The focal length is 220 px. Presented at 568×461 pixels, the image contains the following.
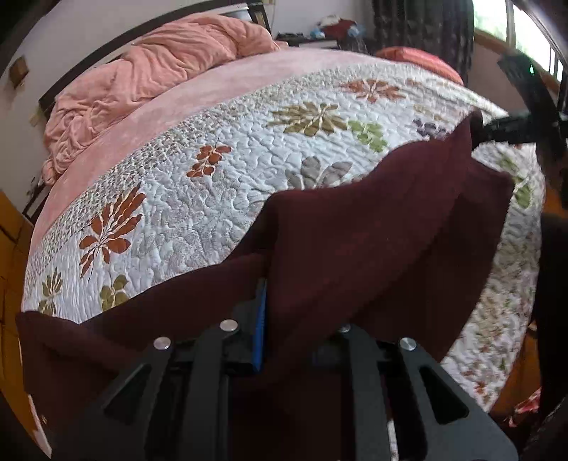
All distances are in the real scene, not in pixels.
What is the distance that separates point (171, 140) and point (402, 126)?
465 millimetres

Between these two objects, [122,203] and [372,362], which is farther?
[122,203]

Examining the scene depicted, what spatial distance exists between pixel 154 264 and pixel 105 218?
190 millimetres

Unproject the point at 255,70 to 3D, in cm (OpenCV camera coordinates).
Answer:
(-11.8, -64.7, 68.0)

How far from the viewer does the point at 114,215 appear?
288 mm

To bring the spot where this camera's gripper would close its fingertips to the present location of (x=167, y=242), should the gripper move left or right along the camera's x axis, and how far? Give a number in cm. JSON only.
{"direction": "left", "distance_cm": 14.0}

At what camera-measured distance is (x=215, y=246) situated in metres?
0.223

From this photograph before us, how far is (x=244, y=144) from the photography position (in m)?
0.328

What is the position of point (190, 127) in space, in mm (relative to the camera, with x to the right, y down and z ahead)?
(-211, -237, 414)

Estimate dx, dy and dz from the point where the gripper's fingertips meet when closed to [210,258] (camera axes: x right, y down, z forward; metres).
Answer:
(-0.076, -0.009, 0.085)

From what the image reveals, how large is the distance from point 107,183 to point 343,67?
2.600 ft

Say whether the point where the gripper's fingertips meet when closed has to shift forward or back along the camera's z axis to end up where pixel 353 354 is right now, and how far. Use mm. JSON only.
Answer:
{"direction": "back", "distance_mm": 66}

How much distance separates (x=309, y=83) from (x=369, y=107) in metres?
0.213

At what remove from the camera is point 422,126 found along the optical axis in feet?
1.032

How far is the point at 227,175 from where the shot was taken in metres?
0.286

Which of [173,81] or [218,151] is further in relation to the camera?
[173,81]

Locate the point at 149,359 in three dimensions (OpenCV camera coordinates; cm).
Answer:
(-4.6, 4.3, 5.5)

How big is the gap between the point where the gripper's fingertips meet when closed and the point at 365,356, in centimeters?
7.4

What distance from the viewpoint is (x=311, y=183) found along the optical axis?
0.255 m

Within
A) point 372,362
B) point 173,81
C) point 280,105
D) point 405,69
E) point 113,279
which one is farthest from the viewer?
point 173,81

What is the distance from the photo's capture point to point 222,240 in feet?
0.741

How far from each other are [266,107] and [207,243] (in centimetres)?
33.7

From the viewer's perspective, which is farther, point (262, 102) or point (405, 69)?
point (405, 69)

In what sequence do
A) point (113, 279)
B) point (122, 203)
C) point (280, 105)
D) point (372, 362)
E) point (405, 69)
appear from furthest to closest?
point (405, 69) → point (280, 105) → point (122, 203) → point (113, 279) → point (372, 362)

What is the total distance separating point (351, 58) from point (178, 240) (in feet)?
3.264

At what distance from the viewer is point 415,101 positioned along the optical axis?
37.8 centimetres

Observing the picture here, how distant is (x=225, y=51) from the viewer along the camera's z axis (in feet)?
2.931
